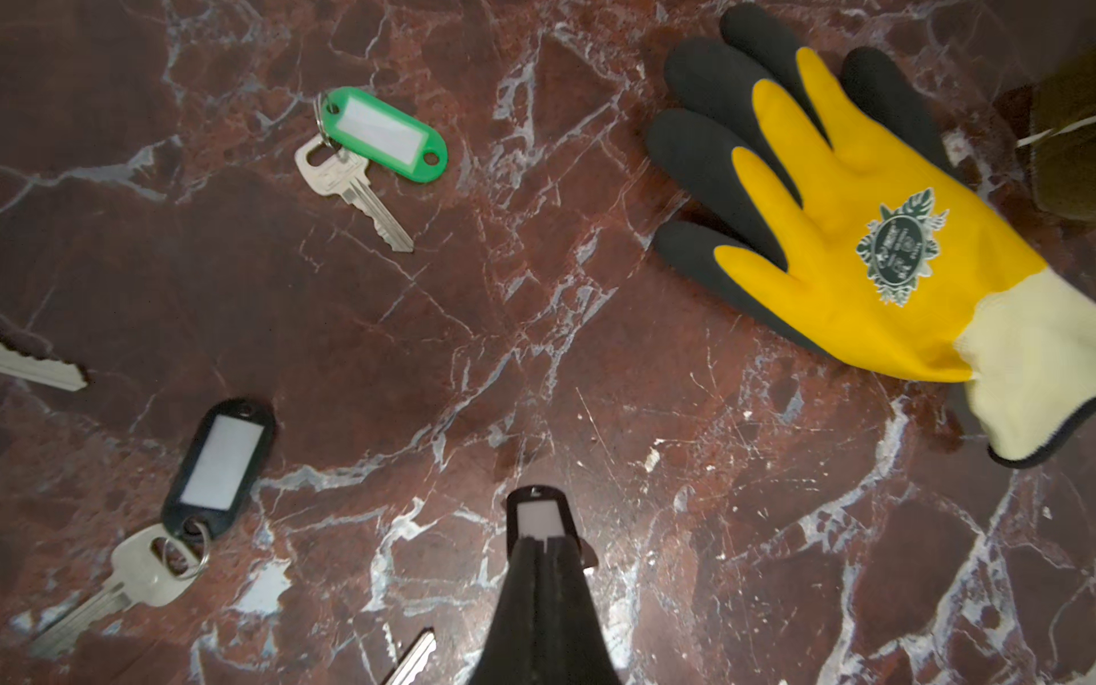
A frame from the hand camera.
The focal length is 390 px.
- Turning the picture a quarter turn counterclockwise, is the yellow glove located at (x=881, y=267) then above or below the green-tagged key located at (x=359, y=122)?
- above
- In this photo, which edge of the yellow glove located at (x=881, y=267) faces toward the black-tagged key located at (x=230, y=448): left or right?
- left
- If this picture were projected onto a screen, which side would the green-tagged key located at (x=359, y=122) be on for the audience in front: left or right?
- left
